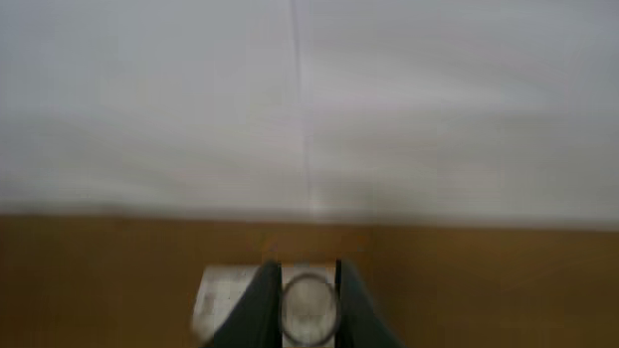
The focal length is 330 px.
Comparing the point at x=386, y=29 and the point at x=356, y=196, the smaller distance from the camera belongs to the point at x=386, y=29.
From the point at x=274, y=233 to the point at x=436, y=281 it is 254 mm.
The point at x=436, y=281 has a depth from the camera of 451 mm.
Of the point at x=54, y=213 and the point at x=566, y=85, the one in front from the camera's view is the point at x=566, y=85.
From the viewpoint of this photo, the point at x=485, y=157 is 417 mm away.
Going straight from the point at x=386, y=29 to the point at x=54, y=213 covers 652 mm.
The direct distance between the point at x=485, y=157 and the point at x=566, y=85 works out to 116 mm.
